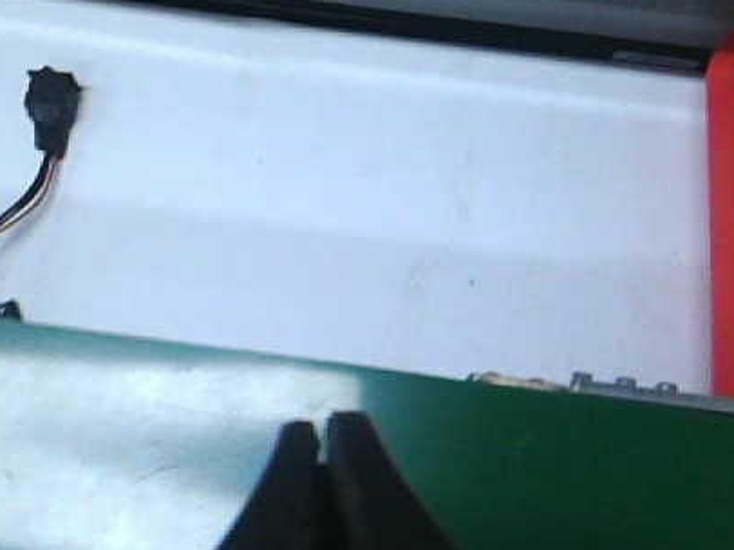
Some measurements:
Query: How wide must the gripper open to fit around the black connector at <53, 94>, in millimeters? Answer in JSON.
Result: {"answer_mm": 22}
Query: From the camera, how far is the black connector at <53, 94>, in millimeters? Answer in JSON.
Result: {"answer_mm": 399}
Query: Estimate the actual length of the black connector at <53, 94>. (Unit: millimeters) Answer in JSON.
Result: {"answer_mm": 35}
